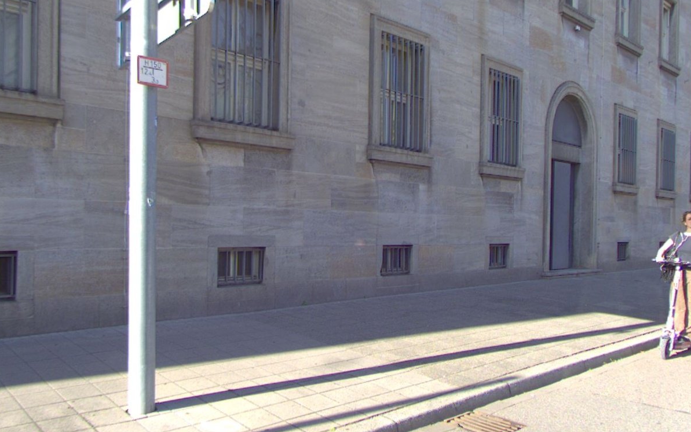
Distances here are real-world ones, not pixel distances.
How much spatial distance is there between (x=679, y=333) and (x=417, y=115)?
5531 mm

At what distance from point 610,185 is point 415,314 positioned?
1046 cm

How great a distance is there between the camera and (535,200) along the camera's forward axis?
45.0 ft

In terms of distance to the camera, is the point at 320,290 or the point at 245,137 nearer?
the point at 245,137

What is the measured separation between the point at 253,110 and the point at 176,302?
296 centimetres

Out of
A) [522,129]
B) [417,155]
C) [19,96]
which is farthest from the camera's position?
[522,129]

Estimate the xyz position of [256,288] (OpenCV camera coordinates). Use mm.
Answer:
(-1287, 1010, 8230)

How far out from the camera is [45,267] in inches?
246

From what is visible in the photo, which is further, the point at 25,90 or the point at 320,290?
the point at 320,290

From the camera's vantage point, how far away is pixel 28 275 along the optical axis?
6.14 metres

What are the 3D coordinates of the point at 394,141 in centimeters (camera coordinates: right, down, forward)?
(87, -129, 1041)

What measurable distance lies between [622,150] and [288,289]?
1236 cm

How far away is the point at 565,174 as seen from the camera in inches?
598

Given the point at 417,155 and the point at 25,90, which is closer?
the point at 25,90

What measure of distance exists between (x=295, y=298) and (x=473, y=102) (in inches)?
229

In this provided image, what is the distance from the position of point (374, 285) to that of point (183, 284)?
361cm

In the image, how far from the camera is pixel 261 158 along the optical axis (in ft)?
27.3

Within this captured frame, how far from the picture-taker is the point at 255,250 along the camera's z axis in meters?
8.51

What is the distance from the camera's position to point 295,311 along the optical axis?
8.10 meters

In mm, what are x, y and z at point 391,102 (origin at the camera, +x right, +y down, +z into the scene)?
(809, -1949, 10420)

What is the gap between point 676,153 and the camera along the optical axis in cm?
1987

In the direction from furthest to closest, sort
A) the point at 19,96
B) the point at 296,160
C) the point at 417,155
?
the point at 417,155, the point at 296,160, the point at 19,96

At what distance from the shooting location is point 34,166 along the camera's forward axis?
243 inches
